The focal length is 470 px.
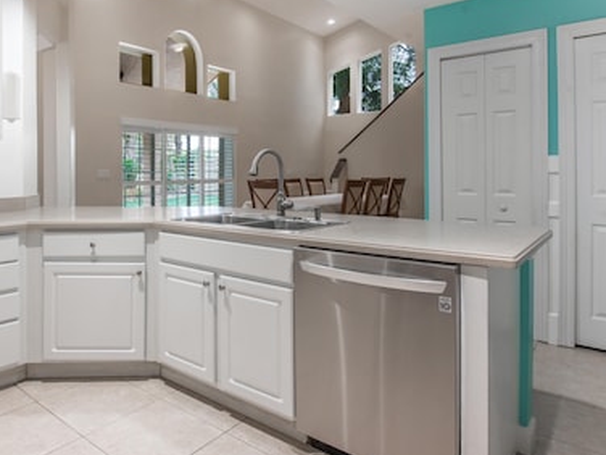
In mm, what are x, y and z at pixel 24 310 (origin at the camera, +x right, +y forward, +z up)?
(-1505, 2344, -454)

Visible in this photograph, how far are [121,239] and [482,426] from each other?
1.78 meters

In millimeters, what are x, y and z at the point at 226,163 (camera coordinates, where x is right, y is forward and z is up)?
(-1348, 7872, 1110)

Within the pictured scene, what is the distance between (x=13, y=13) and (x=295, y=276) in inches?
105

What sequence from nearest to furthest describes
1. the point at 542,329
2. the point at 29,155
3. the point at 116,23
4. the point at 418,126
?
the point at 29,155 → the point at 542,329 → the point at 116,23 → the point at 418,126

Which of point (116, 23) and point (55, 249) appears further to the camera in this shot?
point (116, 23)

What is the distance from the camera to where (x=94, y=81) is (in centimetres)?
537

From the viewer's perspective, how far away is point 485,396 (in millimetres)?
1606

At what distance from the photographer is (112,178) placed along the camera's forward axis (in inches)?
223

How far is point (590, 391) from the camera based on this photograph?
2883mm

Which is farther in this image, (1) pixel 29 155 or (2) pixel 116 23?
(2) pixel 116 23

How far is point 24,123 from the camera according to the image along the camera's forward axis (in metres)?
2.96

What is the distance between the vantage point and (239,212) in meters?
2.87

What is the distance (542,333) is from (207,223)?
8.56 ft

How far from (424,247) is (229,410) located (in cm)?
129

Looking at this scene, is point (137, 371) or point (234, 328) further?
point (137, 371)

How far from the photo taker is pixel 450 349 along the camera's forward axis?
162cm

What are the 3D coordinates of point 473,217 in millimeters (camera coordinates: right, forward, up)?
(1271, 3912, 103)

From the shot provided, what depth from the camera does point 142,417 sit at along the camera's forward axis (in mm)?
2161

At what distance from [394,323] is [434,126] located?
2.64 m

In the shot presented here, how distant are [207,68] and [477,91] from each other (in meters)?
4.79

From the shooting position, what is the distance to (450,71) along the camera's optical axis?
3861 millimetres

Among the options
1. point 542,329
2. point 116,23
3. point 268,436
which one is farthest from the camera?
point 116,23
